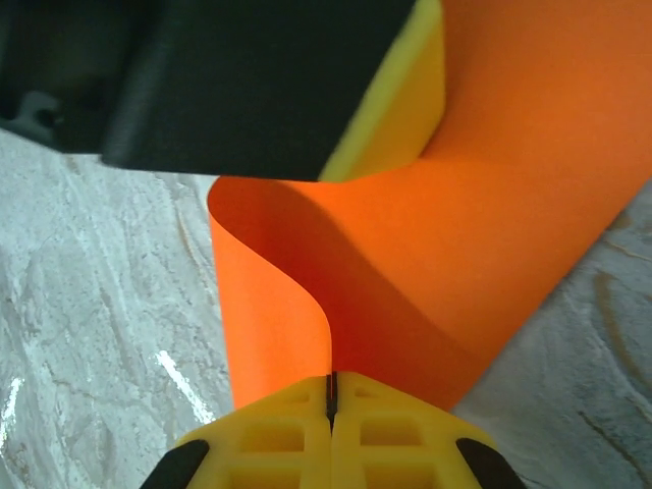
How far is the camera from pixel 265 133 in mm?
62

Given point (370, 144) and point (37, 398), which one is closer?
point (370, 144)

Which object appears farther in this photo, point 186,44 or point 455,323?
point 455,323

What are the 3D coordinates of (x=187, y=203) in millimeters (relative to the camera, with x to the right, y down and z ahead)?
(-52, -16, 149)

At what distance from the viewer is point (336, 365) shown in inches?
4.28

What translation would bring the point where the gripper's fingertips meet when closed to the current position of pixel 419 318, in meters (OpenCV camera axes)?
(0.022, -0.017, 0.005)

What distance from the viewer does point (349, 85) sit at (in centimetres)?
6.3

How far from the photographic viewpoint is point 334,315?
0.110 m

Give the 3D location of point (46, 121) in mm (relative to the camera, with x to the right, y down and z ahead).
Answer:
(-36, -16, 51)

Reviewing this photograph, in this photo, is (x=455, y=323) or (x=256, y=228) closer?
(x=455, y=323)

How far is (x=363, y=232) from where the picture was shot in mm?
107

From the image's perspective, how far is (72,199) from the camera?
192 millimetres

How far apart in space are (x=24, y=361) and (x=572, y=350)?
252 mm

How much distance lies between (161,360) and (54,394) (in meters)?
0.086

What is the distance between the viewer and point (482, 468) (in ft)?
0.179

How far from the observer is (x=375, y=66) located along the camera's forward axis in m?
0.063

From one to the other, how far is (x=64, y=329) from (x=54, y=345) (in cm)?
1.3

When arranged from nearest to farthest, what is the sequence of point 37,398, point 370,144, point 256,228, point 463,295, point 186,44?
point 186,44 → point 370,144 → point 463,295 → point 256,228 → point 37,398

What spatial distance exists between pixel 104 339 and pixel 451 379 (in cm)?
15.0

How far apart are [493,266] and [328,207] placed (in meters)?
0.046

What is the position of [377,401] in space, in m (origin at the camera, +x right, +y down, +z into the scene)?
(0.009, 0.030, 0.075)

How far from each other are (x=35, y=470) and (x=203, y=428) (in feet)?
0.662

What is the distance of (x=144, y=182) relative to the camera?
163 mm

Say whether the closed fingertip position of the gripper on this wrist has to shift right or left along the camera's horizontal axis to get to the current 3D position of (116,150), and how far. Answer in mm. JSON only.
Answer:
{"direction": "left", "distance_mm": 30}

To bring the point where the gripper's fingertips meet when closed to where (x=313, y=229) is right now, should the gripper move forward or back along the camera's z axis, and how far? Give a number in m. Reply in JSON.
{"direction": "forward", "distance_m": 0.021}

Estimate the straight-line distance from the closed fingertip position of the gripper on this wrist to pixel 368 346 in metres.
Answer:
0.018

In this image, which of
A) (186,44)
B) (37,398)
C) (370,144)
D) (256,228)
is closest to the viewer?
(186,44)
